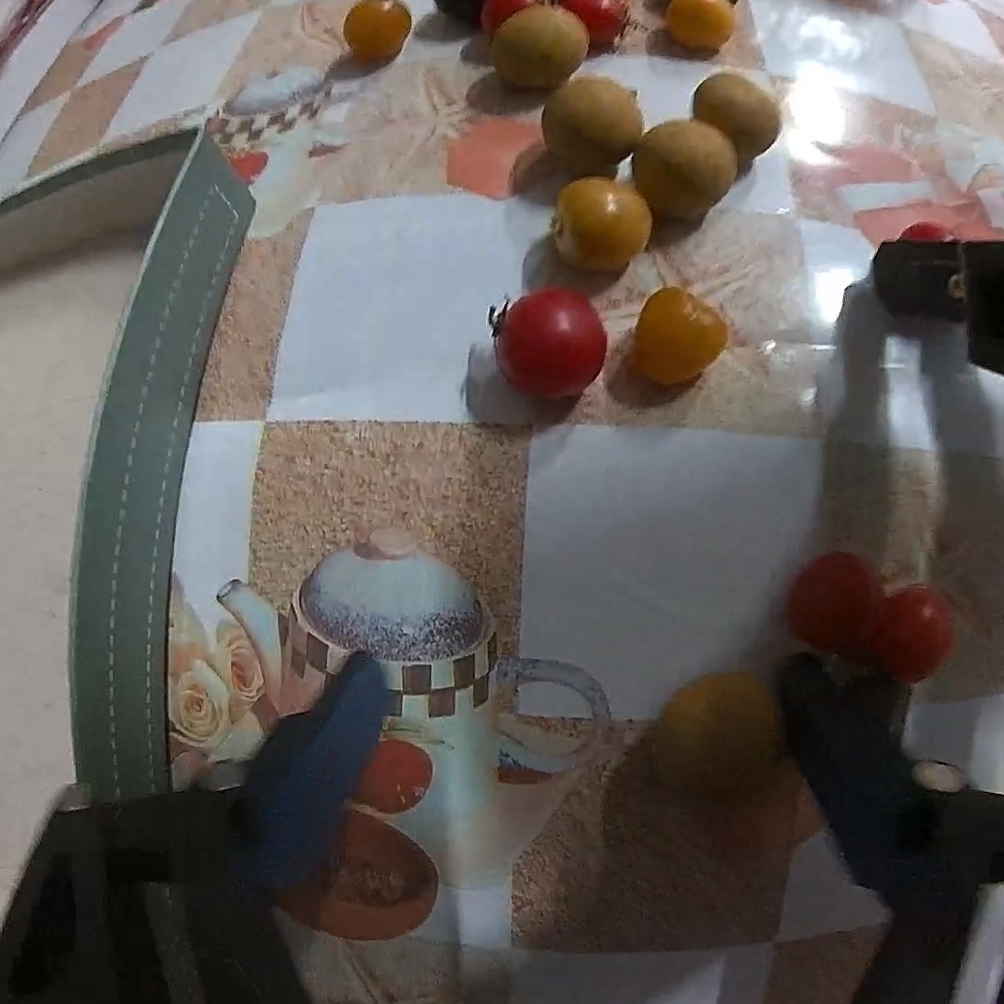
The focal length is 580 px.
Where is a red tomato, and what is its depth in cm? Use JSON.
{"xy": [552, 335], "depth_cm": 10.9}
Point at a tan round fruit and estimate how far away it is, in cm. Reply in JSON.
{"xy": [681, 162], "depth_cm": 11.4}
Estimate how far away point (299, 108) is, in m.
0.141
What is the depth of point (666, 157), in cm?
11.4
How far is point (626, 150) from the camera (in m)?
0.122
